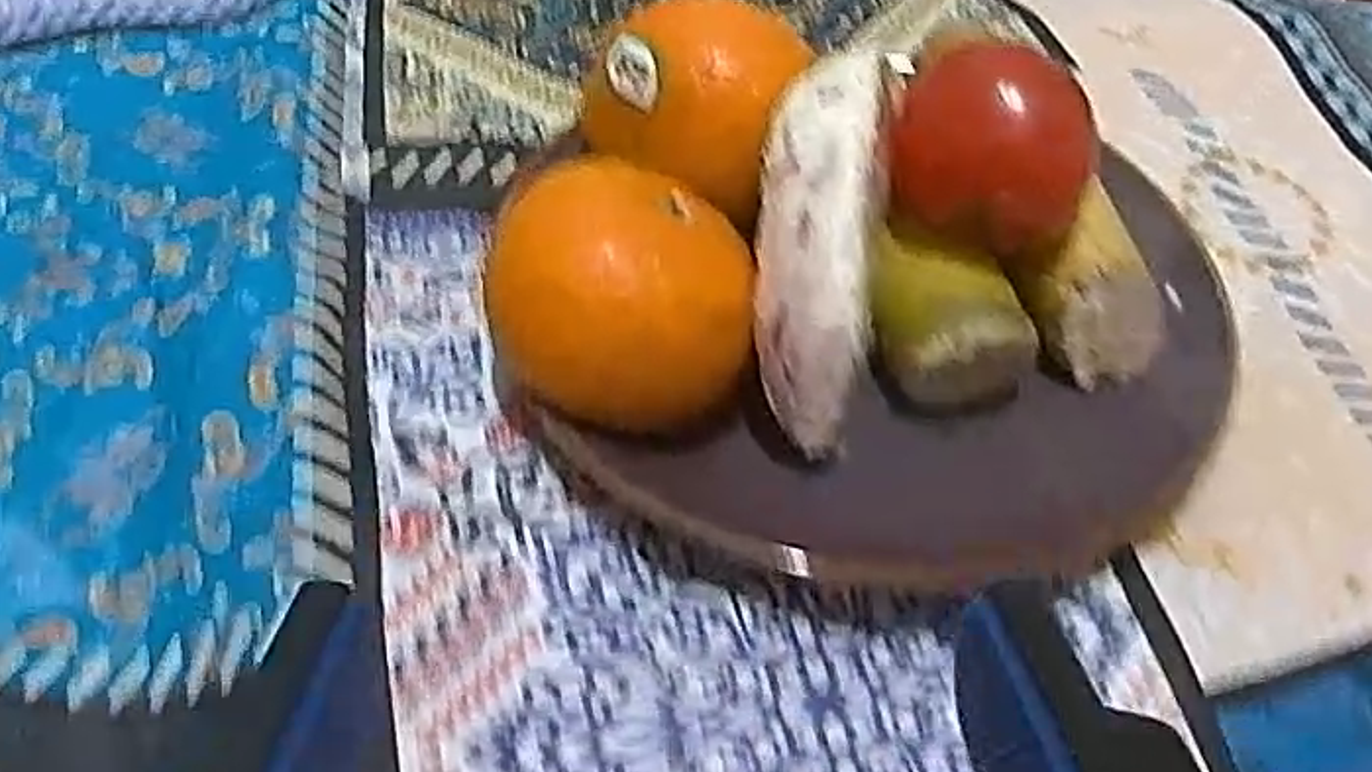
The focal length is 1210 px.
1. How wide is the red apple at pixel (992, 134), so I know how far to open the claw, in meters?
0.047 m
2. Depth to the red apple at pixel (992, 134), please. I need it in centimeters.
26.4 cm
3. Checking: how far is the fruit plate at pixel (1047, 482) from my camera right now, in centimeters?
27.3 cm
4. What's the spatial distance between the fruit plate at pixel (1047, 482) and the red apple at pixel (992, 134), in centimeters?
8.2 cm
